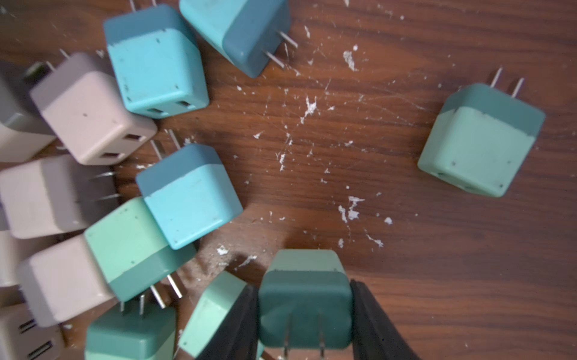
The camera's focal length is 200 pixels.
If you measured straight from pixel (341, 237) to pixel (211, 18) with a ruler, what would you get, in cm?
14.8
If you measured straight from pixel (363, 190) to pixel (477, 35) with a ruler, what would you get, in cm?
12.4
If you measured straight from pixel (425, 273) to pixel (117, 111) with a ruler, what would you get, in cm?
21.6
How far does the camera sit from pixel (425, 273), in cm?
13.6
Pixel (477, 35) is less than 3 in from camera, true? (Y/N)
N.
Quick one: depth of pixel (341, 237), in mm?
139
